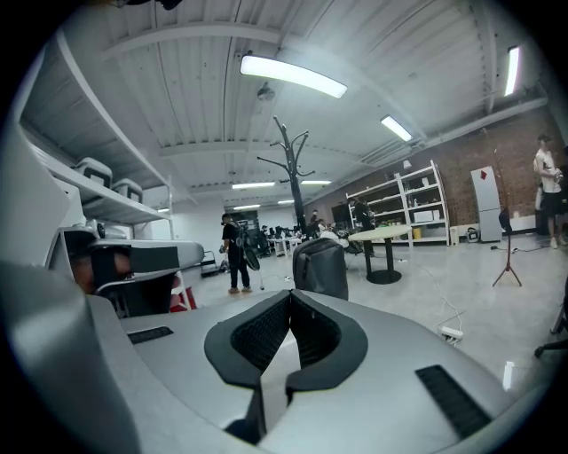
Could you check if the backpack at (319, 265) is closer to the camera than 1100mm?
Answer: Yep
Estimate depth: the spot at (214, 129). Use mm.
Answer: 1765mm
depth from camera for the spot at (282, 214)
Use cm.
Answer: 580.5cm
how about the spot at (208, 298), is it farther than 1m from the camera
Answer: Yep
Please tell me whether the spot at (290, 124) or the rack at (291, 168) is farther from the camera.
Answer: The spot at (290, 124)
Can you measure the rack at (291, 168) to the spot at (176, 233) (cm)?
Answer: 526.4cm
